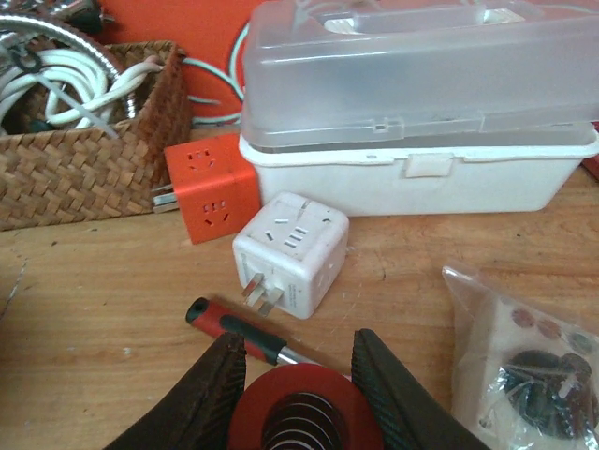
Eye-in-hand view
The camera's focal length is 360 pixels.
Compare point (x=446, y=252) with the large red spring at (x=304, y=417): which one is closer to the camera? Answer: large red spring at (x=304, y=417)
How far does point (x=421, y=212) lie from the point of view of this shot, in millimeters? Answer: 306
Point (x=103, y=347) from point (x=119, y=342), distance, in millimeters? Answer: 10
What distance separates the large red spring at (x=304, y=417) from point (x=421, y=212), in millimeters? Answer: 249
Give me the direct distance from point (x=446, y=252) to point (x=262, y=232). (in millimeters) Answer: 152
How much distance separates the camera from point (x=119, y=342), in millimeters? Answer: 236
